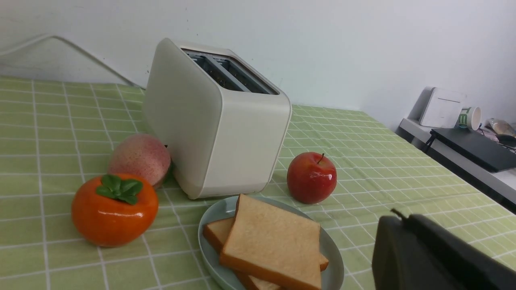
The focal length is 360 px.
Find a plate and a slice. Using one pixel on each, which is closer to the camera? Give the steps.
Plate: at (221, 210), depth ≈ 48.1 cm
Slice: at (271, 246), depth ≈ 41.7 cm
Comparison: 41.7 < 48.1
Closer: slice
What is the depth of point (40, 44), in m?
0.655
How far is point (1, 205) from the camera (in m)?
0.388
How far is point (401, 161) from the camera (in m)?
0.890
